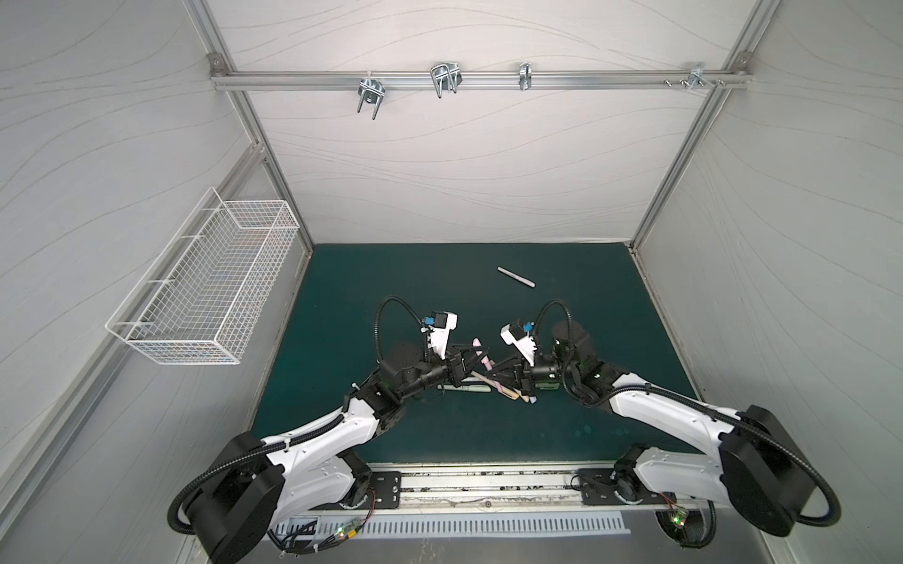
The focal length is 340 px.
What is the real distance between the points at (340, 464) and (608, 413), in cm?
50.0
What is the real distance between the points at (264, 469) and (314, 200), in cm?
87.5
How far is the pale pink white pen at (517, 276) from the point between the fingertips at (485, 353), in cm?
46.1
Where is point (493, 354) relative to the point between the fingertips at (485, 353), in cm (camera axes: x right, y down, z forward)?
1.6, 0.1, -0.6
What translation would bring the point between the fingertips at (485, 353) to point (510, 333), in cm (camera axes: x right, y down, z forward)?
4.8, -5.1, -4.3
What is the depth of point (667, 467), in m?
0.58
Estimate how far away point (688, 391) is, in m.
0.91
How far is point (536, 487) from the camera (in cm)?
76.8
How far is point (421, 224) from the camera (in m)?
1.19
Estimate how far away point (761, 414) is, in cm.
45.4
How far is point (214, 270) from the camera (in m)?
0.74
